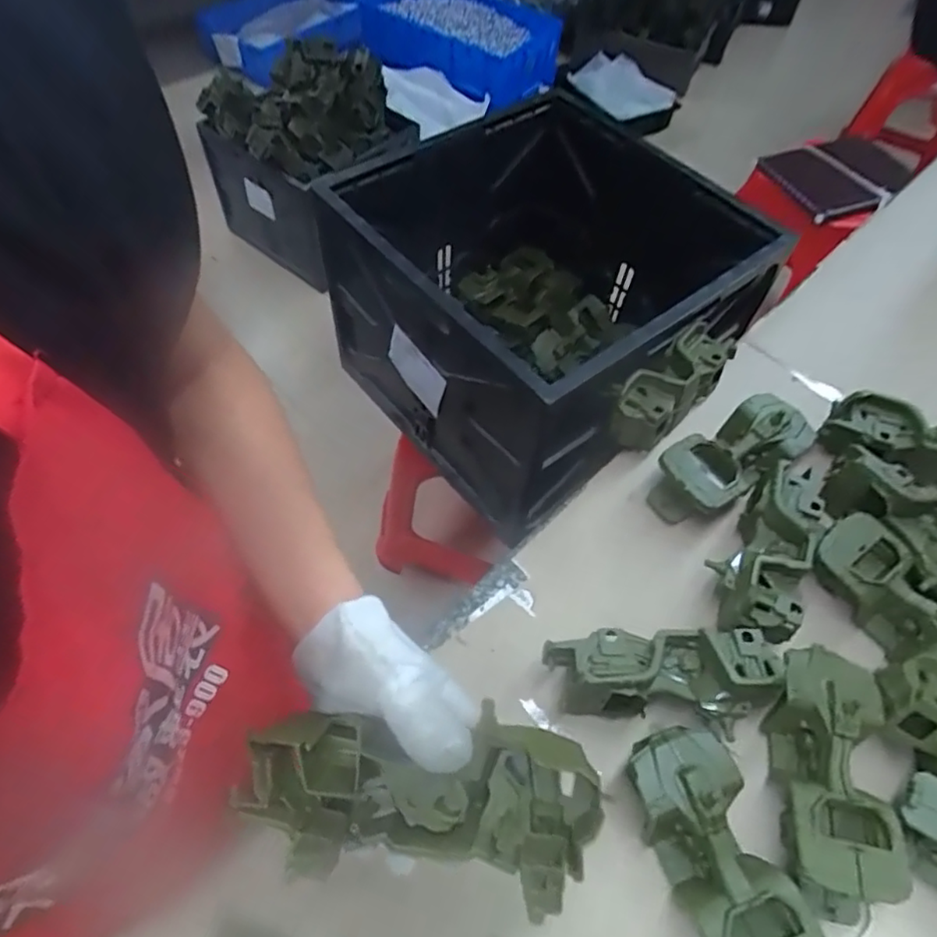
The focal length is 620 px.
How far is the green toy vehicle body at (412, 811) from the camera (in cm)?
32.1
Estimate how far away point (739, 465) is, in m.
0.611
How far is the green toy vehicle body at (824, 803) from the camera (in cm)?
48.9
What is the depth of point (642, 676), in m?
0.477
